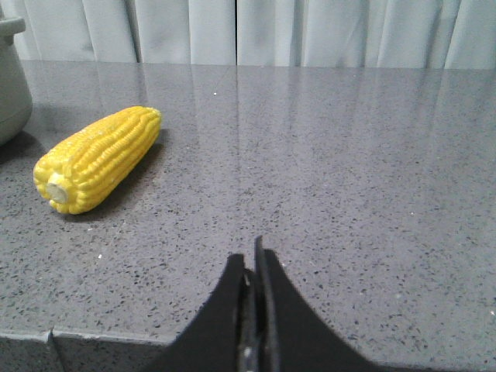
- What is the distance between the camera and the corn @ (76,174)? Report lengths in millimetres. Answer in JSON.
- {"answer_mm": 263}
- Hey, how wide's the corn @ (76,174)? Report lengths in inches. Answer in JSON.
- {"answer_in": 2.0}
